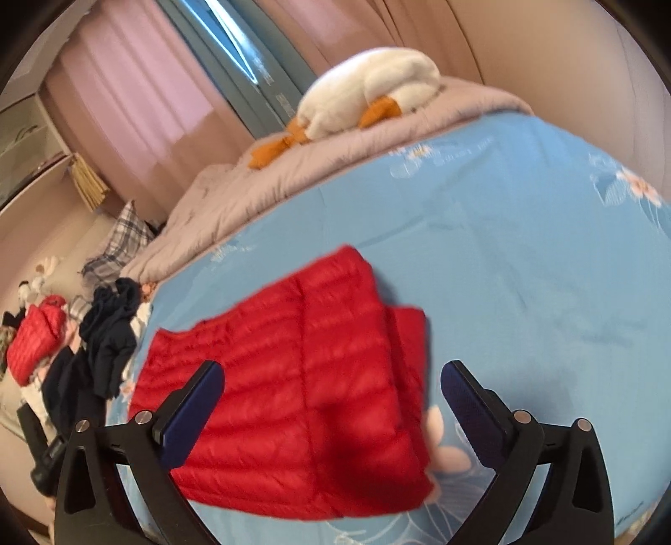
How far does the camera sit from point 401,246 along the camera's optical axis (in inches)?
13.41

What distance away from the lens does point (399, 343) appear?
0.650ft

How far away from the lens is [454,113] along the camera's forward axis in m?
0.50

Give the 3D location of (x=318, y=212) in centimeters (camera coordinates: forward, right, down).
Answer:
(52.5, -3.4, -15.8)

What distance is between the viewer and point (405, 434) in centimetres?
13.4

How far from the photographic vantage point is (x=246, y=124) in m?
1.11

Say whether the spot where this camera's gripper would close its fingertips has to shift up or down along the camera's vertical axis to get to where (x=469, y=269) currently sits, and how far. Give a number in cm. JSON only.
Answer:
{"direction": "up", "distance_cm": 5.8}

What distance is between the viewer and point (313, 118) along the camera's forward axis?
2.227 feet

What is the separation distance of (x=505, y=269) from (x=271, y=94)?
1351mm

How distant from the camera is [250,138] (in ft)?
3.85

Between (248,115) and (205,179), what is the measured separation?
42.9 cm

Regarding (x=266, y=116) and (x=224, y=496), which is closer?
(x=224, y=496)

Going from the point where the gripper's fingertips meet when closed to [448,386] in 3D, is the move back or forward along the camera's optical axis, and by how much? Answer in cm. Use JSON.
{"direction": "back", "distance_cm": 3.4}

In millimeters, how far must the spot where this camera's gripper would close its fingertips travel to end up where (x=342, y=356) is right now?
55

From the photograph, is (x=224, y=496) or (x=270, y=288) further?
(x=270, y=288)

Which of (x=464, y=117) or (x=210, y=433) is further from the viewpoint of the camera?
(x=464, y=117)

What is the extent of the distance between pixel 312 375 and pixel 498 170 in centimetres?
41.9

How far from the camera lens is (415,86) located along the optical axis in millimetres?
539

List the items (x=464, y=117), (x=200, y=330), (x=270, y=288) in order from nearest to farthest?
(x=270, y=288)
(x=200, y=330)
(x=464, y=117)

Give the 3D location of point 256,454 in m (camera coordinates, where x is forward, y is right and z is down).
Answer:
(0.162, -0.060, 0.127)

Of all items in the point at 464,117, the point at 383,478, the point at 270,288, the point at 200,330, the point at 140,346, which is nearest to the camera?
the point at 383,478

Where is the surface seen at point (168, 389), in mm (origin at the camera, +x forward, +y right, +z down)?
(258, -208, 126)

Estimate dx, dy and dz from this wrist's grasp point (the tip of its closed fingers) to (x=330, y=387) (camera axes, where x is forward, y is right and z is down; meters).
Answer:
(0.043, -0.004, 0.033)

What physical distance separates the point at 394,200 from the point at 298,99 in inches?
42.13

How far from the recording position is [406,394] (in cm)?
17.2

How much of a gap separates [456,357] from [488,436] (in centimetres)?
16.5

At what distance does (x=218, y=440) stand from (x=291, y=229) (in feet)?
1.44
